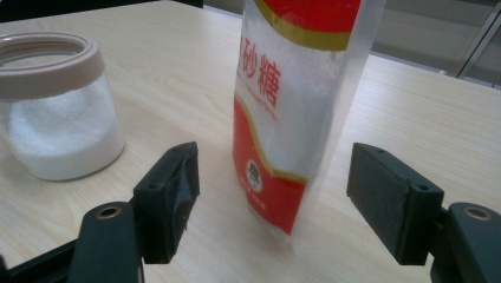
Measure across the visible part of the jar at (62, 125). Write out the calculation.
Physical size ≈ 11.4 cm
Edges: (62, 33), (62, 179)
Size in pixels = 179 − 33 = 146 px
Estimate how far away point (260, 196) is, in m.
0.18
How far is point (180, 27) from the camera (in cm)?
51.7
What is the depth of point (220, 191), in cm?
21.0
